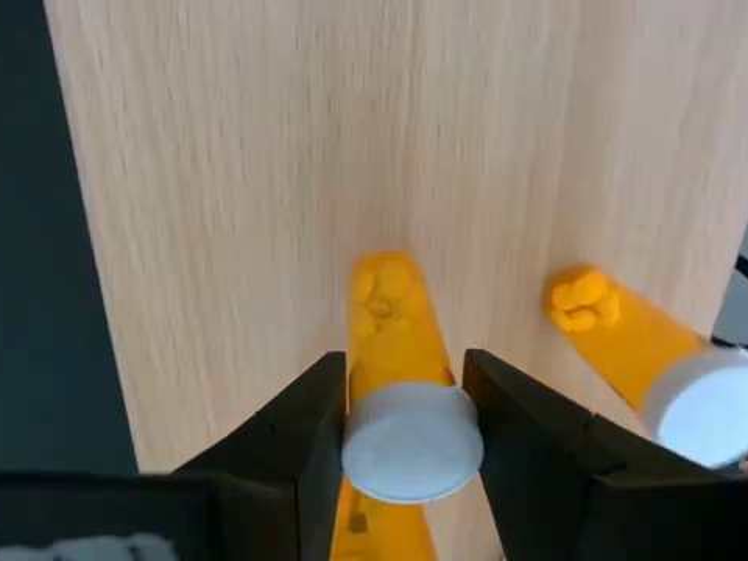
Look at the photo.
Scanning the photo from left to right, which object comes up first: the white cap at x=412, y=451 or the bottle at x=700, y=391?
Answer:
the white cap
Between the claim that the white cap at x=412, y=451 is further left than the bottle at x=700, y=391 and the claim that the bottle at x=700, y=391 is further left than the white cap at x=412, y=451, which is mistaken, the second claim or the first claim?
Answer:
the second claim
